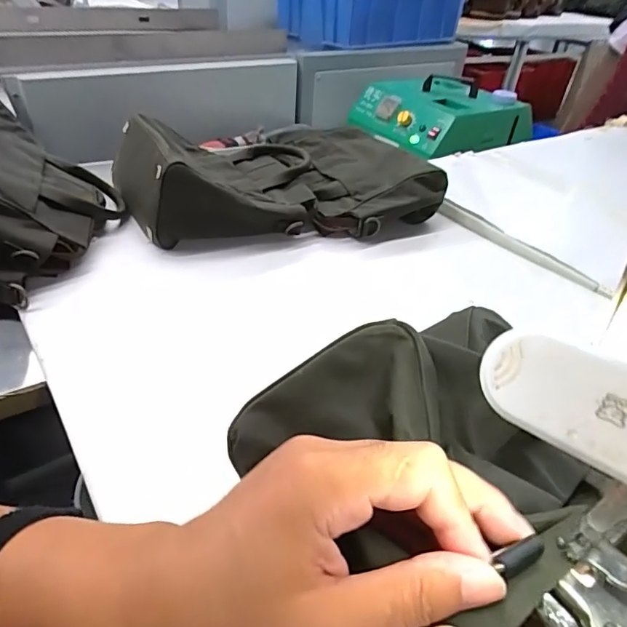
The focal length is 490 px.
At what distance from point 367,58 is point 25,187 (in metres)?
1.21

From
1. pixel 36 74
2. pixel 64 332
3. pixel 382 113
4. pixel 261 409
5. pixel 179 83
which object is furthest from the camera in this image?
pixel 382 113

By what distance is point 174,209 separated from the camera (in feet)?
1.84

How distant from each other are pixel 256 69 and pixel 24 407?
100.7 centimetres

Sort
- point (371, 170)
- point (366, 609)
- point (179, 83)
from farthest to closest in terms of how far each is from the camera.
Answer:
point (179, 83) > point (371, 170) > point (366, 609)

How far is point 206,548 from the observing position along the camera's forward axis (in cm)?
18.3

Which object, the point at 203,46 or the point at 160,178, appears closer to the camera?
the point at 160,178

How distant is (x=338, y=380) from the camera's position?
25.8cm

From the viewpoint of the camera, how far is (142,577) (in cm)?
19.2

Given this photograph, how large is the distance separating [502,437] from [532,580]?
9.7cm

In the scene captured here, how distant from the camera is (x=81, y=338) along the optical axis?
1.731 ft

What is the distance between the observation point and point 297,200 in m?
0.66

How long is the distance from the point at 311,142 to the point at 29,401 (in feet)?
1.92

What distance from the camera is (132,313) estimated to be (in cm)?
56.1

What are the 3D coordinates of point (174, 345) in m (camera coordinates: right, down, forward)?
(-0.164, 0.038, 0.582)

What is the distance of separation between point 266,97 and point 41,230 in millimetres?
823

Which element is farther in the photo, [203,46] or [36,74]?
[203,46]

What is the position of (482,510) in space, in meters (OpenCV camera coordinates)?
(0.068, 0.080, 0.198)

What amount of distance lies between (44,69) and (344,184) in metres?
0.72

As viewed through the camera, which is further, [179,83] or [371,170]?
[179,83]

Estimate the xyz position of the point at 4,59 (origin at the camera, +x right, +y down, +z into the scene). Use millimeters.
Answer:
(-616, -507, 980)

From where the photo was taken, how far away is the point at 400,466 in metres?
0.18

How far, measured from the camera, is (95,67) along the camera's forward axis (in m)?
1.04
